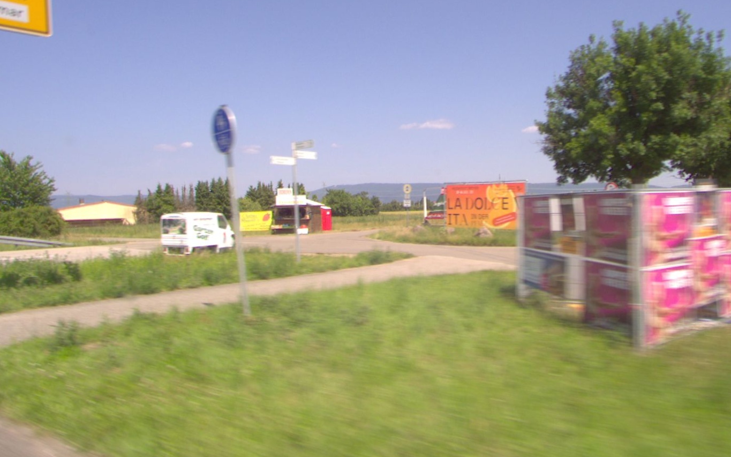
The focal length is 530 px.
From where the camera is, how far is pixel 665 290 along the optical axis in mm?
5961

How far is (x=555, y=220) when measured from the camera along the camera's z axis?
28.7ft

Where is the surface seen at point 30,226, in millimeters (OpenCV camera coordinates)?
(-21719, -133, 35514)

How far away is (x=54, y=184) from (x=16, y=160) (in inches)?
109

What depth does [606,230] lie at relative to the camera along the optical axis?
648 cm

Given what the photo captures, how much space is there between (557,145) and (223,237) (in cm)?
2082

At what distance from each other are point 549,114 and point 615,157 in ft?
16.6

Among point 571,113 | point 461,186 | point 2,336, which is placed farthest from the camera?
point 571,113

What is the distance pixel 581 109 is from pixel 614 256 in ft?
88.0

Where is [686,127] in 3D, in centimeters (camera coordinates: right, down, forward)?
(1743, -528, 2747)

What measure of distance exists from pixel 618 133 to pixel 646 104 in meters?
1.95

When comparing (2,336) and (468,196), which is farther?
(468,196)

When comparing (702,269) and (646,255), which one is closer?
(646,255)

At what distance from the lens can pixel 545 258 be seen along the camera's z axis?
820cm

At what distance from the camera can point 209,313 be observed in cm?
754

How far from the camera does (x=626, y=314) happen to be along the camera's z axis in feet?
20.0

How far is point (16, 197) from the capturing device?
3706 cm

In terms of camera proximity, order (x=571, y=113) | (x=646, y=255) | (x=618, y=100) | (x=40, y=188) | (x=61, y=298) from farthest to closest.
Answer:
(x=40, y=188)
(x=571, y=113)
(x=618, y=100)
(x=61, y=298)
(x=646, y=255)

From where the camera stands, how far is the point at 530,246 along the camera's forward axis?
874 cm

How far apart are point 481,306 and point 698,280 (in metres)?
2.83

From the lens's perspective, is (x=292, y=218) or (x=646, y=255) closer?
(x=646, y=255)

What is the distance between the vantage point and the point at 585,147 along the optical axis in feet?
93.5

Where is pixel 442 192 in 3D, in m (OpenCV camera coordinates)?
(5.03, -2.27, 34.02)
